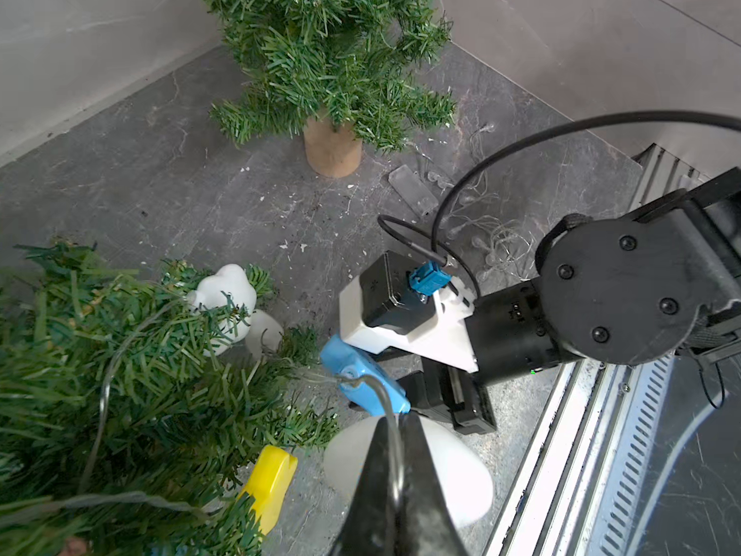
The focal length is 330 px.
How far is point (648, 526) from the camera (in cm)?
36.5
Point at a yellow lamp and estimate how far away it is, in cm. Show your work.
Pixel: (275, 465)
Edge pixels: (247, 482), (284, 495)
Size in the image = √((284 - 247)² + (495 - 482)²) = 39 px
Real size ≈ 2.1 cm
Depth = focal length · real size / size in the image = 330 · 2.1 / 39 = 17.8 cm
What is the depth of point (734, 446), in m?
0.415
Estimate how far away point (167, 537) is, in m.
0.153
